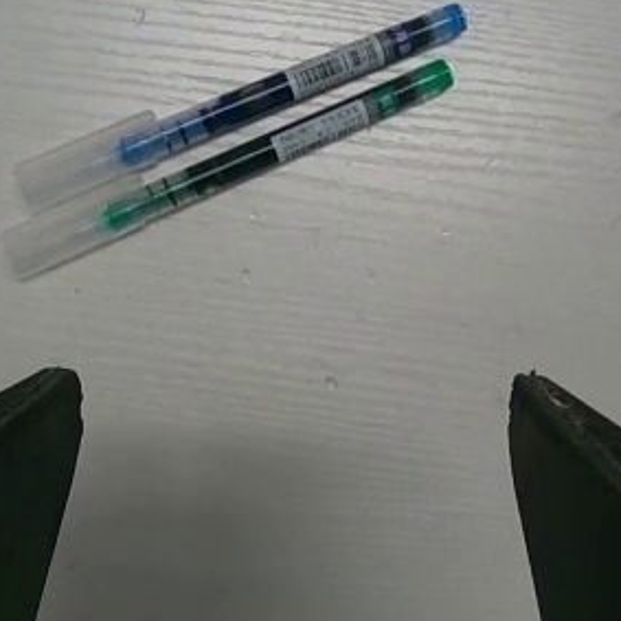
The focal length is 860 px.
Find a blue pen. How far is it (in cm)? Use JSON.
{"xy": [126, 148], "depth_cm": 24.9}
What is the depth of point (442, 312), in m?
0.270
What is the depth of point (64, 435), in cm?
14.3
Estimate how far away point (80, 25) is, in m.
0.252
